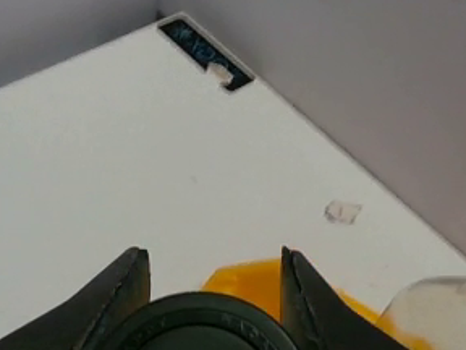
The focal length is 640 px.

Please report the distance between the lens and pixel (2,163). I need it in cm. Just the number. 49.5
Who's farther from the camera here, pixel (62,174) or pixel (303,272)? pixel (62,174)
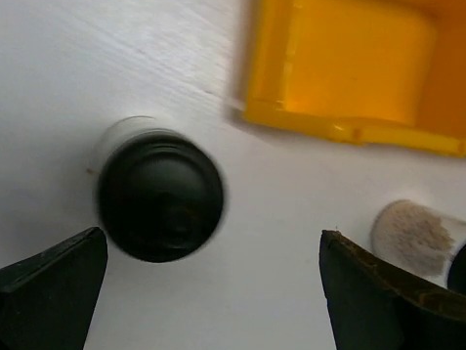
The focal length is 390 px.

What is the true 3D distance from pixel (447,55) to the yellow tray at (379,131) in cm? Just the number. 12.9
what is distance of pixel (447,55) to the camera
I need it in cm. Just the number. 31.6
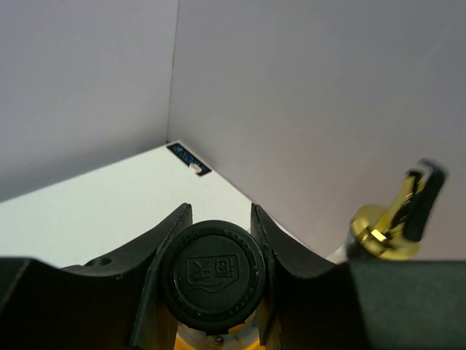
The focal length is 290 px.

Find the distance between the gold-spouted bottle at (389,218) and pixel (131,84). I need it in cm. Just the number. 47.8
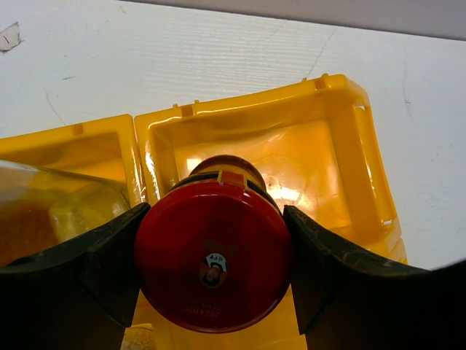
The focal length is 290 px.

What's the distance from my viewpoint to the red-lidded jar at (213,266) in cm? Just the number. 10.5
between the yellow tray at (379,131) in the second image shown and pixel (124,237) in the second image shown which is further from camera yellow tray at (379,131) in the second image shown
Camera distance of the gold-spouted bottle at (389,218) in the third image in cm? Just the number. 14.3
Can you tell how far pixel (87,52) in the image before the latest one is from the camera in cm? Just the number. 41.5
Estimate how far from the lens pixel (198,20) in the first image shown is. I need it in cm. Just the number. 63.6
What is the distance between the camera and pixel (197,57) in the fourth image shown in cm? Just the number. 26.6
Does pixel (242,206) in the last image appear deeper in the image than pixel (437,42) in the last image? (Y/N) N.
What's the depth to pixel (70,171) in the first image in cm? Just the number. 50.0
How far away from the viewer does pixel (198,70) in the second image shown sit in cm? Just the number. 27.8
